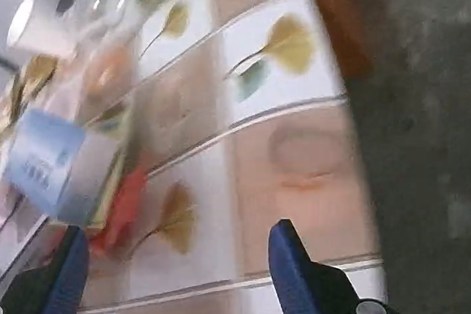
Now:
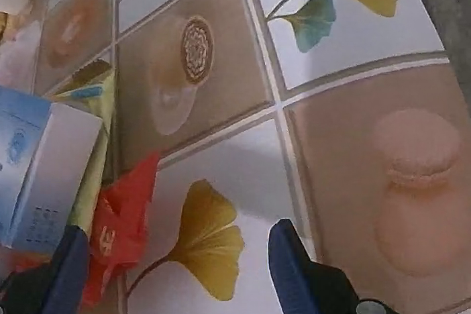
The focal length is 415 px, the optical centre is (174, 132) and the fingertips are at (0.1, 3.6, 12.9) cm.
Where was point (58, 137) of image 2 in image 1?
[88, 154]
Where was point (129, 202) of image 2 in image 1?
[129, 193]
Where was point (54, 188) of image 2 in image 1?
[84, 188]
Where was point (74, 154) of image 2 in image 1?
[99, 166]
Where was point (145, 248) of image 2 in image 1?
[137, 228]
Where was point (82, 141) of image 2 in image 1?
[105, 157]
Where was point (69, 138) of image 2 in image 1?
[96, 155]
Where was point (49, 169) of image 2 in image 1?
[82, 176]
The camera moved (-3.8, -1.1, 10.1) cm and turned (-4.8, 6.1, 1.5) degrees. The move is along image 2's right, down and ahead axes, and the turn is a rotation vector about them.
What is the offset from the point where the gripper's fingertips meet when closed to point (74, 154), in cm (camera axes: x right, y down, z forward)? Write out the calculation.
Match in image 1: (99, 166)
Lens distortion: small
Corrected for the turn = (99, 166) rotated by (4.8, -6.1, -1.5) degrees = (53, 134)
Parallax in x = 53 - 74 = -21 px
Pixels from centre = 53 - 174 = -121 px
Depth = (focal length * move right - pixels from centre * move ahead) / parallax = (415 * (-3.8) - (-121) * 10.1) / (-21) = (-1577 - (-1222.1)) / (-21) = -354.9 / (-21) = 16.9 cm
Right of the camera = (x - centre x) * depth / focal length = (74 - 174) * 16.9 / 415 = -4.1 cm
Down from the camera = (y - centre y) * depth / focal length = (154 - 132) * 16.9 / 415 = 0.9 cm
From the fingertips = (right, down, depth) - fingertips = (-4.1, 0.9, 16.9) - (0.1, 3.6, 12.9) = (-4.2, -2.7, 4.0) cm
Between the fingers? no
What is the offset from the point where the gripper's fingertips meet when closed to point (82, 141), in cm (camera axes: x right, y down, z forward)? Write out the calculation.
Match in image 1: (105, 157)
Lens distortion: small
Corrected for the turn = (105, 157) rotated by (4.8, -6.1, -1.5) degrees = (59, 125)
Parallax in x = 59 - 82 = -23 px
Pixels from centre = 59 - 174 = -115 px
Depth = (focal length * move right - pixels from centre * move ahead) / parallax = (415 * (-3.8) - (-115) * 10.1) / (-23) = (-1577 - (-1161.5)) / (-23) = -415.5 / (-23) = 18.1 cm
Right of the camera = (x - centre x) * depth / focal length = (82 - 174) * 18.1 / 415 = -4.0 cm
Down from the camera = (y - centre y) * depth / focal length = (141 - 132) * 18.1 / 415 = 0.4 cm
From the fingertips = (right, down, depth) - fingertips = (-4.0, 0.4, 18.1) - (0.1, 3.6, 12.9) = (-4.1, -3.2, 5.2) cm
Between the fingers? no
